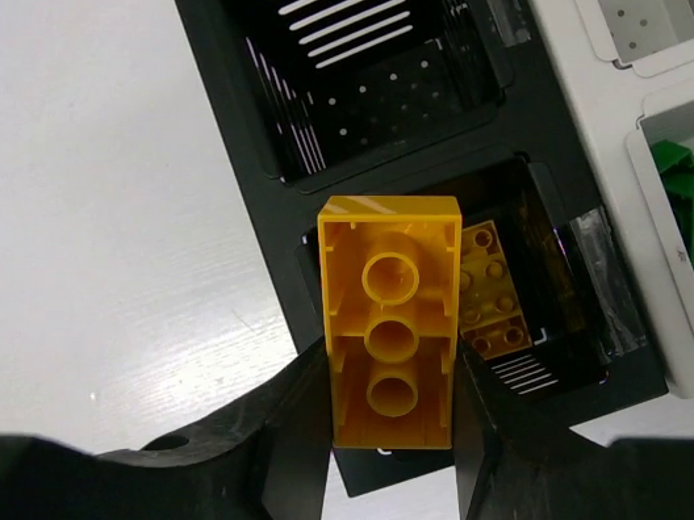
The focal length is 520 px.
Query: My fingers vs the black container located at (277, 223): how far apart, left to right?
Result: Left 3.8 centimeters.
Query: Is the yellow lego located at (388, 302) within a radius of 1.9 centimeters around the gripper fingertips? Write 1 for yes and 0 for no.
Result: 0
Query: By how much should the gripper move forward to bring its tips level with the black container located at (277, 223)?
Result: About 4.1 centimeters.
